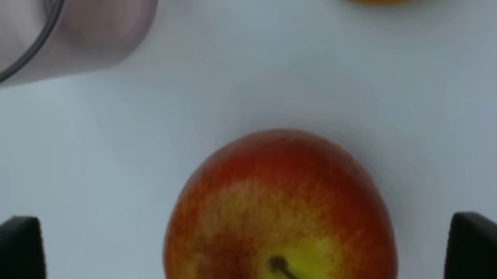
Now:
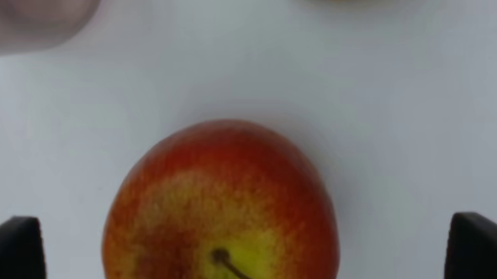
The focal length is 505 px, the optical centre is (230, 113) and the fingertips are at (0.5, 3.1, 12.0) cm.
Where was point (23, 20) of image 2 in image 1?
[86, 42]
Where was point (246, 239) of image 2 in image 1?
[304, 247]
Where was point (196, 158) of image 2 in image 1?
[252, 168]
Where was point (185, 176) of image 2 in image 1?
[242, 186]
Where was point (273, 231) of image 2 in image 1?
[331, 239]
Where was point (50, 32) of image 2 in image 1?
[108, 52]
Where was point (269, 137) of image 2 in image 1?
[322, 146]
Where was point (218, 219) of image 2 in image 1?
[276, 228]
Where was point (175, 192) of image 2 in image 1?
[233, 201]
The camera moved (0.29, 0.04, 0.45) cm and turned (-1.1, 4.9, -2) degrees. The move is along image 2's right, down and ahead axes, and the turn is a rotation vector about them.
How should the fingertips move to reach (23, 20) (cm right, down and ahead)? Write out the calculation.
Same point in image 1: (86, 42)
Lens distortion: small
Corrected for the turn = (86, 42) rotated by (1.1, -4.9, 2) degrees = (40, 24)
Parallax in x = 40 - 23 = 17 px
Pixels from centre = 40 - 230 = -190 px
Depth = (focal length * move right - pixels from centre * move ahead) / parallax = (505 * 0.29 - (-190) * 0.45) / 17 = (146.45 - (-85.5)) / 17 = 231.95 / 17 = 13.6 cm
Right of the camera = (x - centre x) * depth / focal length = (23 - 230) * 13.6 / 505 = -5.6 cm
Down from the camera = (y - centre y) * depth / focal length = (20 - 113) * 13.6 / 505 = -2.5 cm
From the fingertips = (right, down, depth) - fingertips = (-5.6, -2.5, 13.6) - (0.5, 3.1, 12.0) = (-6.1, -5.6, 1.6) cm
Would closing now pinch that exact spot? no
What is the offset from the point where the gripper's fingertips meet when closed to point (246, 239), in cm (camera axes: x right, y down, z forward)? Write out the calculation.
Same point in image 1: (304, 247)
Lens distortion: small, but the point shifts too little to triangulate reliably
Depth: about 14.8 cm
Right of the camera = (x - centre x) * depth / focal length = (246 - 230) * 14.8 / 505 = 0.5 cm
Down from the camera = (y - centre y) * depth / focal length = (239 - 113) * 14.8 / 505 = 3.7 cm
From the fingertips = (right, down, depth) - fingertips = (0.5, 3.7, 14.8) - (0.5, 3.1, 12.0) = (0.0, 0.6, 2.8) cm
Would closing now pinch that exact spot? no
